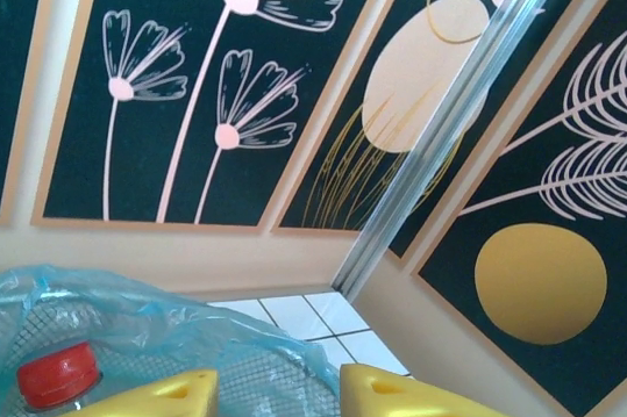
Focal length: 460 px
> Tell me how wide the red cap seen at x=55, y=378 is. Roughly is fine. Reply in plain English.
Somewhere near 0.02 meters.
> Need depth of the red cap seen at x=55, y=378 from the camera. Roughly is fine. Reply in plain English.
Looks like 0.19 meters.
